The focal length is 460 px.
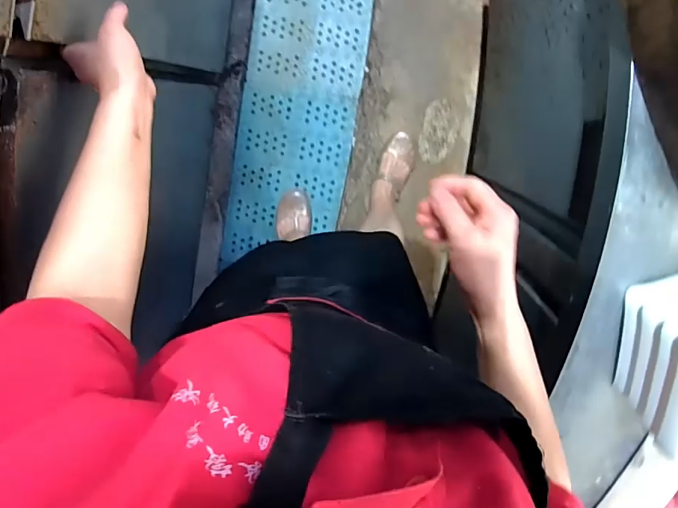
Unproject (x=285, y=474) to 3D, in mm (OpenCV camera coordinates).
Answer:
(-18, 92, 177)

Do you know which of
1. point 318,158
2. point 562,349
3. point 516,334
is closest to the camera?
point 516,334

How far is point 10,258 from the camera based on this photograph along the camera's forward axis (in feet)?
1.17

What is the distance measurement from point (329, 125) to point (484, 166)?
422 millimetres

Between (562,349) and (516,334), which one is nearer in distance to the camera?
(516,334)

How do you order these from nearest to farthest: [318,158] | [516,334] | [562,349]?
[516,334], [562,349], [318,158]

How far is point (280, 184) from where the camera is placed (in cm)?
119.3

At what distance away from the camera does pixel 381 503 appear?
0.16 m

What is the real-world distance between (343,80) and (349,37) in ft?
0.37

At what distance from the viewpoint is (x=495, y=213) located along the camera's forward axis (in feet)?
1.22

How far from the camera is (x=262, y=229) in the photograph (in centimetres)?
122.5

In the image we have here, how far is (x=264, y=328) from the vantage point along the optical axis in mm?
252

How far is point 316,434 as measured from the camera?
0.20 meters

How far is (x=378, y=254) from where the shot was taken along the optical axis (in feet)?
2.46

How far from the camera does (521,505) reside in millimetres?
197

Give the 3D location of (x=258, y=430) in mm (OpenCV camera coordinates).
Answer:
(-33, 80, 195)

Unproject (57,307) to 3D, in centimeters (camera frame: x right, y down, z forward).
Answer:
(-16.5, 3.4, 23.5)

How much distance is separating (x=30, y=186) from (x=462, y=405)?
0.41 metres

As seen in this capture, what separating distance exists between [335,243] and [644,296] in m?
0.47

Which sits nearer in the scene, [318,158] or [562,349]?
[562,349]

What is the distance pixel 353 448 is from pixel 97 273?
21.8cm

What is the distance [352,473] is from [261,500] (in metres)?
0.05
